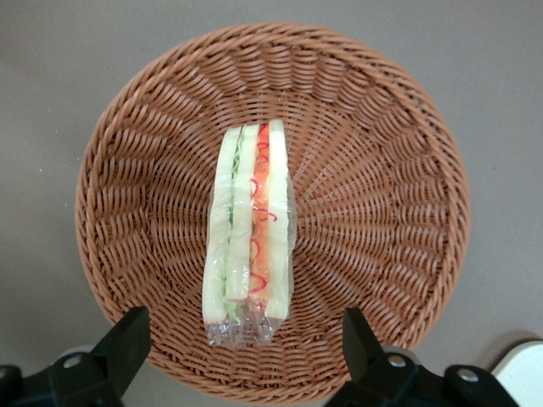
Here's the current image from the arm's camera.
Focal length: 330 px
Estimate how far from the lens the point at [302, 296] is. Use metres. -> That's 0.30 m.
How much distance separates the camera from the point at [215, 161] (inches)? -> Roughly 11 in.
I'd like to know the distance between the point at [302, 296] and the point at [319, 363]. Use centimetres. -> Best guess: 6 cm.
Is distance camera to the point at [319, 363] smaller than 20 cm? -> No.
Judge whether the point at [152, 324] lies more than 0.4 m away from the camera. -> No.
